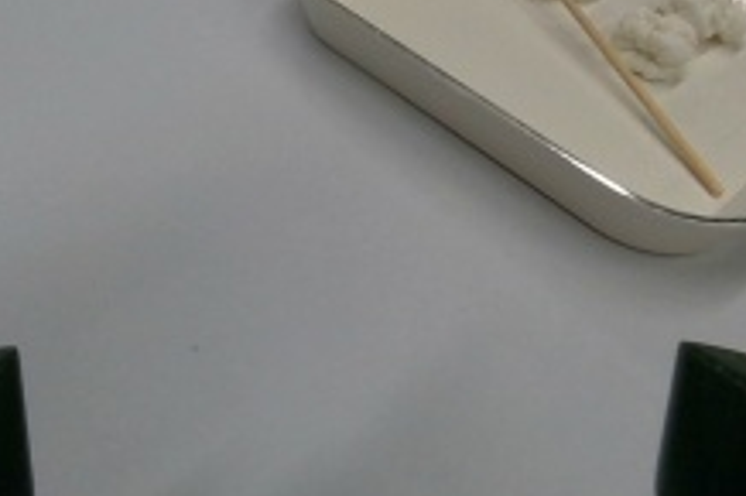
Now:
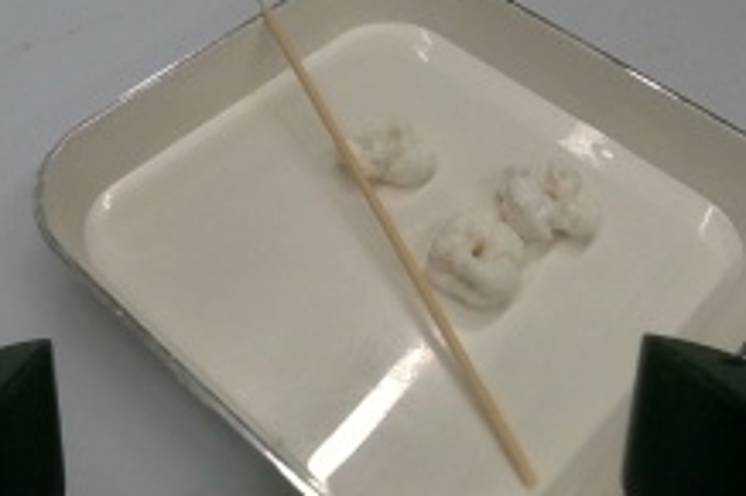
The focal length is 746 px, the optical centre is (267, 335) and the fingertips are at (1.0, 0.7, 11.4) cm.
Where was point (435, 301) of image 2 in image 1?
[625, 69]
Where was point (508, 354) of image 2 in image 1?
[684, 112]
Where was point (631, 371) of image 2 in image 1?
out of view
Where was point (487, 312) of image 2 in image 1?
[663, 84]
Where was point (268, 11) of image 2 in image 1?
out of view
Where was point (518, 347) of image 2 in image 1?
[691, 109]
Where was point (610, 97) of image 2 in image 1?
out of view
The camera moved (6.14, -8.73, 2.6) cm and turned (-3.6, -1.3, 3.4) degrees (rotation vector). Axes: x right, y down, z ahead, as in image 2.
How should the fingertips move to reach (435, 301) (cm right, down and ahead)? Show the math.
Match in image 1: (625, 69)
Lens distortion: small
With the camera's turn undone = (625, 69) rotated by (3.6, 1.3, -3.4) degrees = (637, -11)
Parallax in y = -11 − 301 = -312 px
Pixels from centre = -11 − 335 = -346 px
Depth = (focal length × move down − pixels from centre × move ahead) ÷ parallax = (746 × (-8.73) − (-346) × 2.6) ÷ (-312) = (-6512.58 − (-899.6)) ÷ (-312) = -5612.98 ÷ (-312) = 18.0 cm
Right of the camera = (x − centre x) × depth ÷ focal length = (435 − 267) × 18.0 ÷ 746 = 4.1 cm
Down from the camera = (y − centre y) × depth ÷ focal length = (301 − 335) × 18.0 ÷ 746 = -0.8 cm
From the fingertips = (right, down, depth) − fingertips = (4.1, -0.8, 18.0) − (1.0, 0.7, 11.4) = (3.1, -1.5, 6.6) cm
Would closing now pinch that exact spot? no
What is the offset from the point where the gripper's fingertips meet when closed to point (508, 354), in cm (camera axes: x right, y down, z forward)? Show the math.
Match in image 1: (684, 112)
Lens distortion: small
With the camera's turn undone = (684, 112) rotated by (3.6, 1.3, -3.4) degrees = (700, 31)
Parallax in y = 31 − 354 = -323 px
Pixels from centre = 31 − 335 = -304 px
Depth = (focal length × move down − pixels from centre × move ahead) ÷ parallax = (746 × (-8.73) − (-304) × 2.6) ÷ (-323) = (-6512.58 − (-790.4)) ÷ (-323) = -5722.18 ÷ (-323) = 17.7 cm
Right of the camera = (x − centre x) × depth ÷ focal length = (508 − 267) × 17.7 ÷ 746 = 5.7 cm
Down from the camera = (y − centre y) × depth ÷ focal length = (354 − 335) × 17.7 ÷ 746 = 0.5 cm
From the fingertips = (right, down, depth) − fingertips = (5.7, 0.5, 17.7) − (1.0, 0.7, 11.4) = (4.7, -0.2, 6.3) cm
Would closing now pinch that exact spot? no
